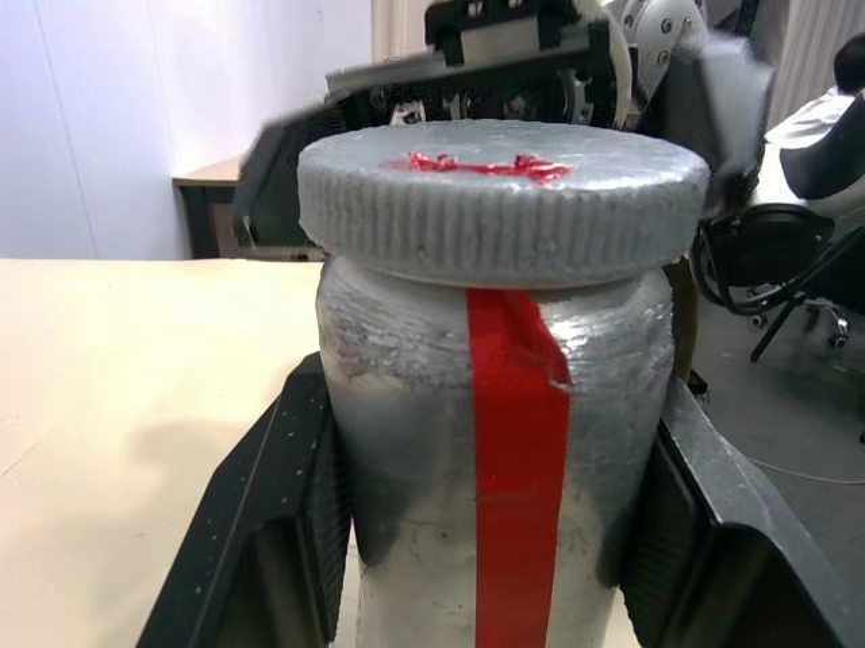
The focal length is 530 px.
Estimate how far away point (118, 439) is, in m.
0.319
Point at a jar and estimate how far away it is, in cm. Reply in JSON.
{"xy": [430, 236], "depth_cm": 5.4}
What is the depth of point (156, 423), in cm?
33.5
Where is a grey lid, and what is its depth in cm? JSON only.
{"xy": [616, 216], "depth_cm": 5.4}
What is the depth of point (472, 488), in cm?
6.1
